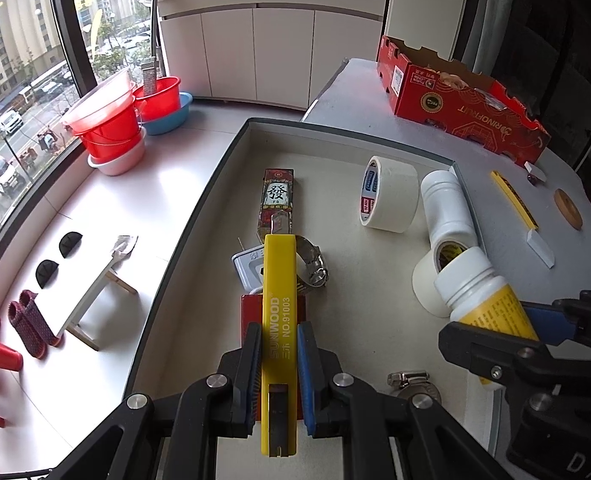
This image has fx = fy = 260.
As far as I can tell, the shallow beige tray at [216, 174] is 0.18 m from the camera.
Along the camera's viewing axis, the metal hose clamp at [313, 264] is 0.16 m out.
The camera depth at the red box at [251, 310] is 0.13 m.
The camera sees the yellow utility knife at [279, 315] at a depth of 0.12 m.
The spot at [193, 143] has a depth from the camera of 1.15 m.
The z-distance from the camera to the spot at [314, 440] is 0.11 m.
